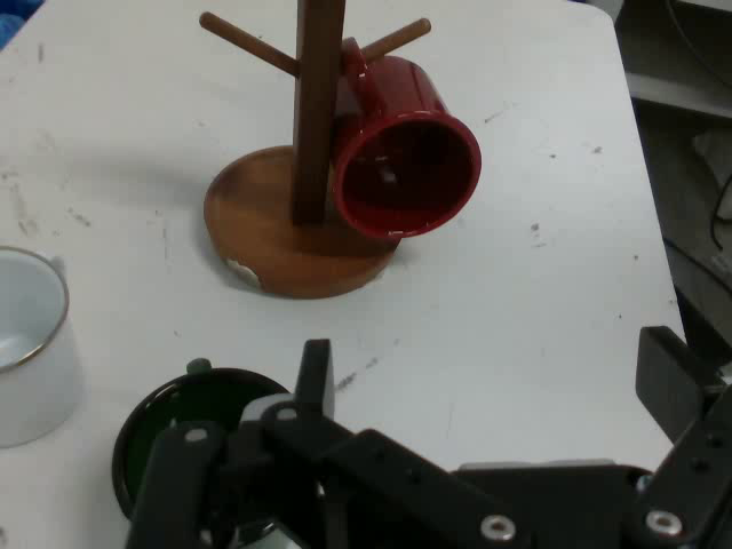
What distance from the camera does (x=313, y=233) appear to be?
50.3 centimetres

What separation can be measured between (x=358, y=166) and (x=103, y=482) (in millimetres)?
274

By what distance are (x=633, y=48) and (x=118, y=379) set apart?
1238 millimetres

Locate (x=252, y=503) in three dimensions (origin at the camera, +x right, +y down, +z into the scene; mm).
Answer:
(-22, 45, 134)

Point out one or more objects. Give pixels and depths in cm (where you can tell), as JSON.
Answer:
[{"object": "white mug", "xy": [28, 344], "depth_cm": 35.3}, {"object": "green mug", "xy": [152, 438]}]

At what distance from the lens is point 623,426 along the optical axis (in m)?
0.448

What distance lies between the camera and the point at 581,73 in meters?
0.718

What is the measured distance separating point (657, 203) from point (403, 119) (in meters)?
1.099

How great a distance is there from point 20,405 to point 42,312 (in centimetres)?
4.9

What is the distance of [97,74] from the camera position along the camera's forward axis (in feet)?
2.000

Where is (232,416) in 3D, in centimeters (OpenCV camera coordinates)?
(-6.7, 7.2, 34.9)

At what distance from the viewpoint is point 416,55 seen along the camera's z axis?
0.705m

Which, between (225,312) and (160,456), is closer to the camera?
(160,456)

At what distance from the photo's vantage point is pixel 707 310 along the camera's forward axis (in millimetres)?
1202

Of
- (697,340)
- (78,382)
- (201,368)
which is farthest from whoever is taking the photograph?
(697,340)

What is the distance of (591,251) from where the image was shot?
0.548 m

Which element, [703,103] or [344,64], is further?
[703,103]

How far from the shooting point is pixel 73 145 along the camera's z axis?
0.548 metres
